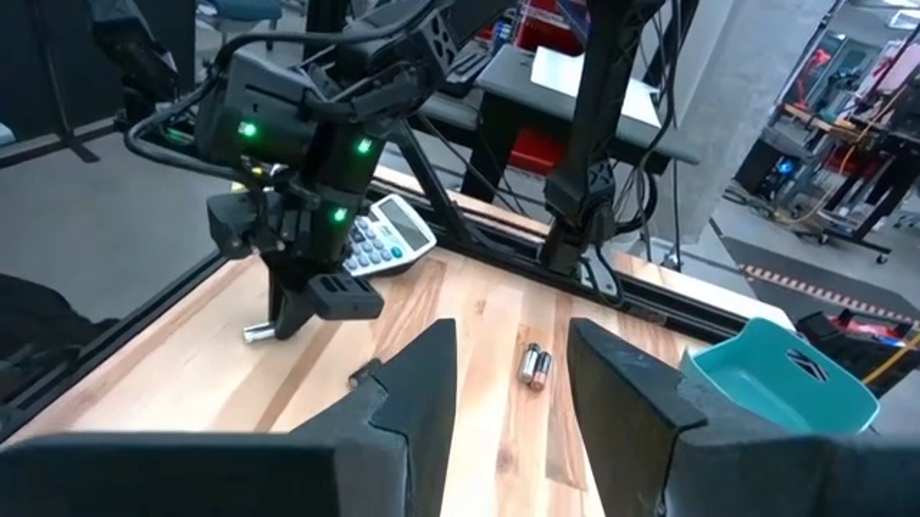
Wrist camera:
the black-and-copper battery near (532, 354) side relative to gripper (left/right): right
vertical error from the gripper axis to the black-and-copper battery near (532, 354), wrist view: 21.1cm down
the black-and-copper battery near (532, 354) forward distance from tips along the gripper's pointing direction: 33.2cm
